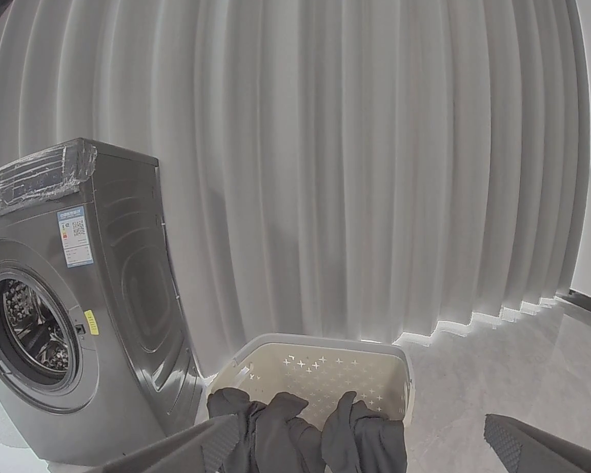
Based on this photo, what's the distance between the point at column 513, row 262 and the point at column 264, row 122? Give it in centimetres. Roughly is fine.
136
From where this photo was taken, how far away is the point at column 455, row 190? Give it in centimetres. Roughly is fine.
101
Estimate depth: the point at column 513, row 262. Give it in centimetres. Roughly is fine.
110
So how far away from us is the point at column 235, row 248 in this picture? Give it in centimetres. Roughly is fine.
92
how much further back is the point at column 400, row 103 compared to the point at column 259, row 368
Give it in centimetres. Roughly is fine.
29
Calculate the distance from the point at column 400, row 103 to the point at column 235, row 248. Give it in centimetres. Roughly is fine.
78
